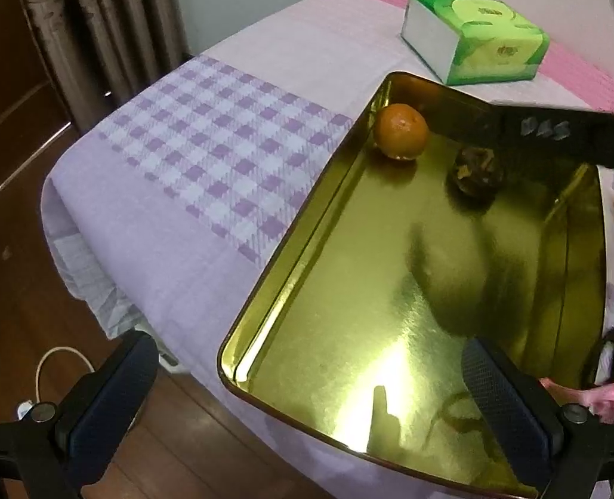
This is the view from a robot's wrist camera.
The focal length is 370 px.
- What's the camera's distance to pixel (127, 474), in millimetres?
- The depth is 564 millimetres.
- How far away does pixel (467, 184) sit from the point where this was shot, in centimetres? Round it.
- Around 24 centimetres.
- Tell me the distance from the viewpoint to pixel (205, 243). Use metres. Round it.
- 0.23 metres from the camera.
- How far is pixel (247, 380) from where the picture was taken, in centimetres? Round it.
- It's roughly 19 centimetres from the lens.
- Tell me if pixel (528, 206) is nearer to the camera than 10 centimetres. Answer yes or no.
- No.
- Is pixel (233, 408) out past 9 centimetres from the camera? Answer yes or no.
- Yes.
